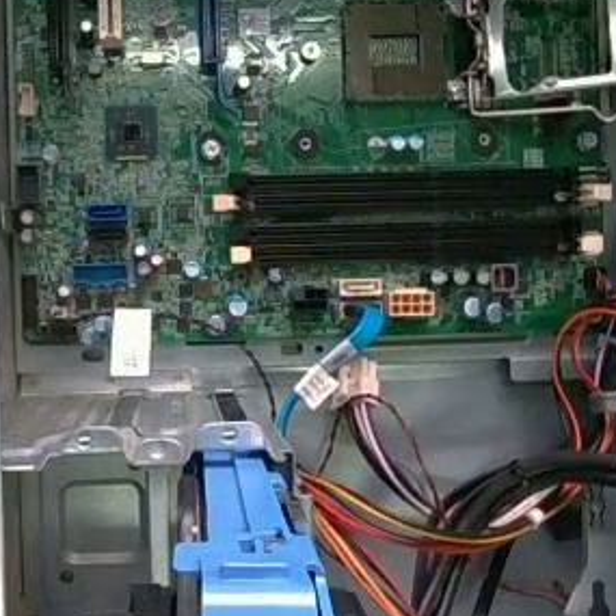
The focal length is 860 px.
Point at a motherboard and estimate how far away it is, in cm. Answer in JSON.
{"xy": [260, 152], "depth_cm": 35.3}
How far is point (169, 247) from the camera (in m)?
0.352
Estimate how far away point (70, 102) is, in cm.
35.1
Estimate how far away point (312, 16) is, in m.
0.353
